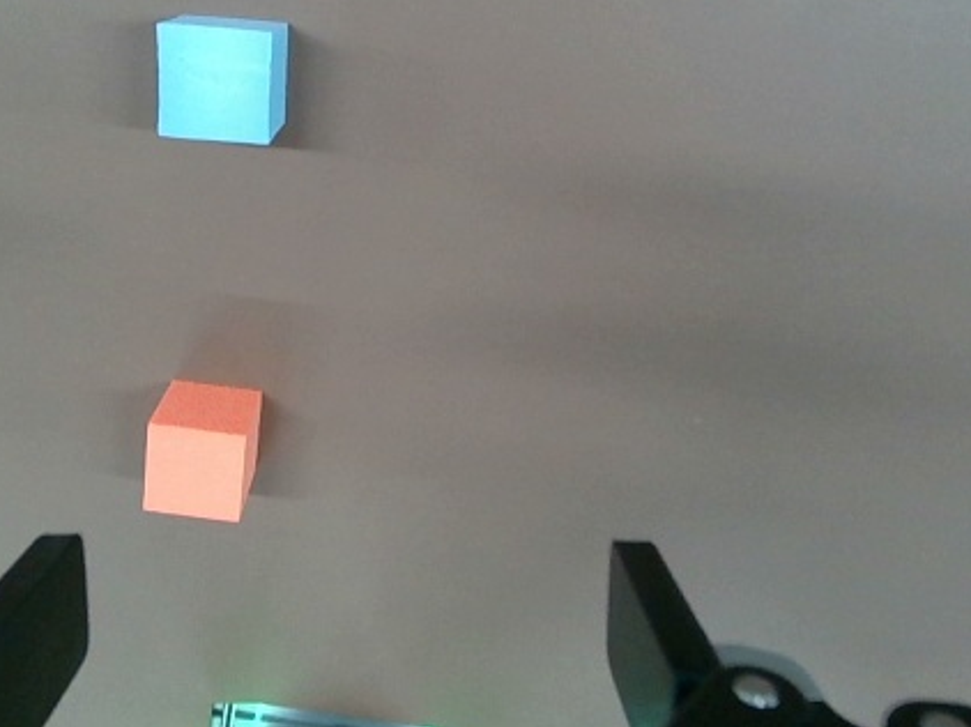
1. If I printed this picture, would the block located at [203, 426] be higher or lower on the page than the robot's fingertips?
higher
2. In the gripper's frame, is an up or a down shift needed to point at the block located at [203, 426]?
down
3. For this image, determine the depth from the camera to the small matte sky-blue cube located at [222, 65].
46.7 cm
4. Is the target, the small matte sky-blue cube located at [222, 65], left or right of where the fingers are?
left
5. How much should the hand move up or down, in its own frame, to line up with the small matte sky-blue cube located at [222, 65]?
up: 11.3 cm
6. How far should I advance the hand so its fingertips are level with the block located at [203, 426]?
37.1 cm
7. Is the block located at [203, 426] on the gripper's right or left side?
left
